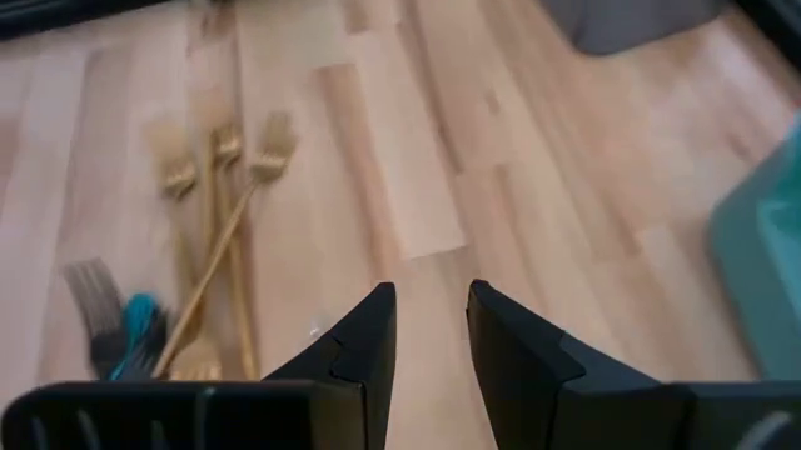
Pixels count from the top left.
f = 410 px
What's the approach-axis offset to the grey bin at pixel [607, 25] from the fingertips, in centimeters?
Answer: 23.0 cm along the approach axis.
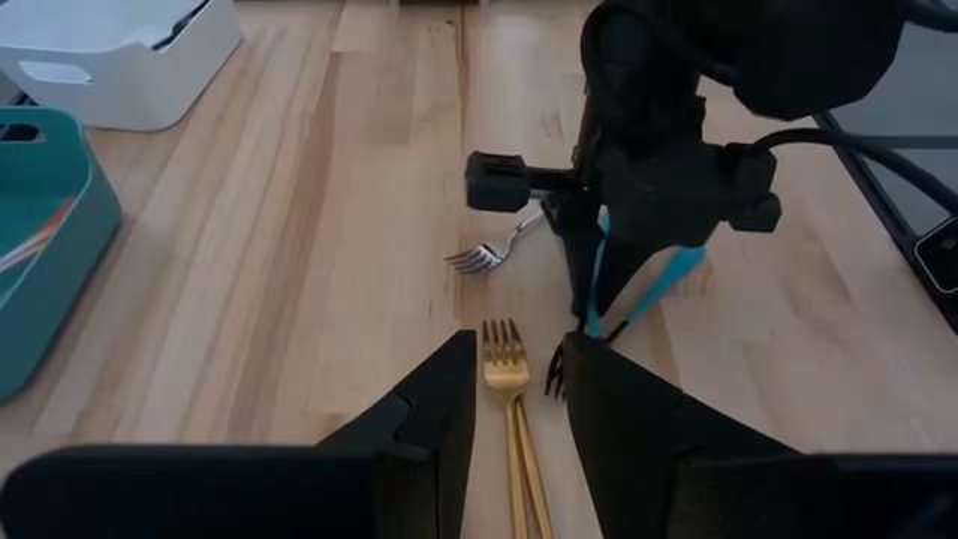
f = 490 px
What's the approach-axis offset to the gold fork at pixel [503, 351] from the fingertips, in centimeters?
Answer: 16.8 cm along the approach axis.
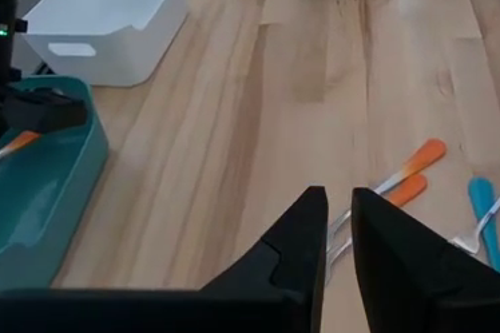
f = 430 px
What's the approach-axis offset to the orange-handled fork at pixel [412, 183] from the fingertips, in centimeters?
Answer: 25.1 cm along the approach axis.
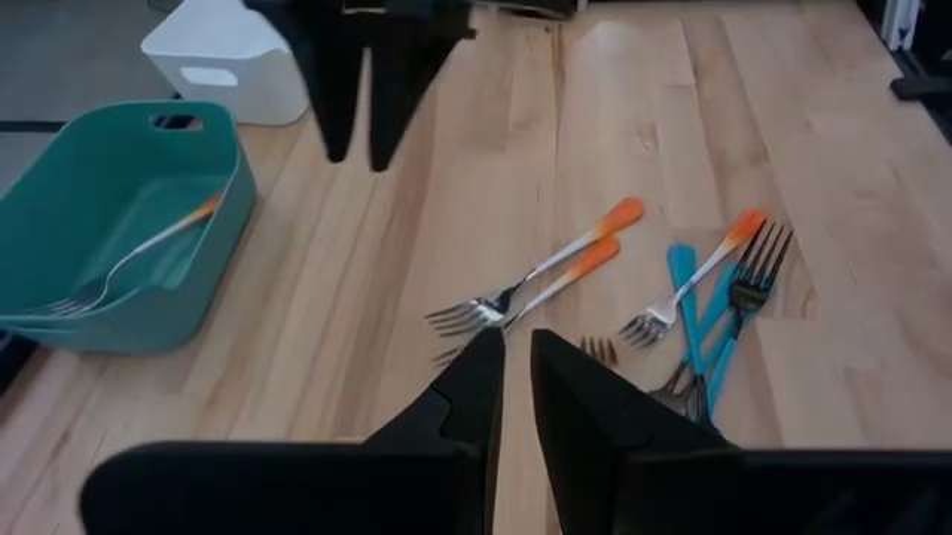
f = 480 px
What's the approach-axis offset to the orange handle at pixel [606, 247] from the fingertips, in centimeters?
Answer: 26.0 cm along the approach axis.
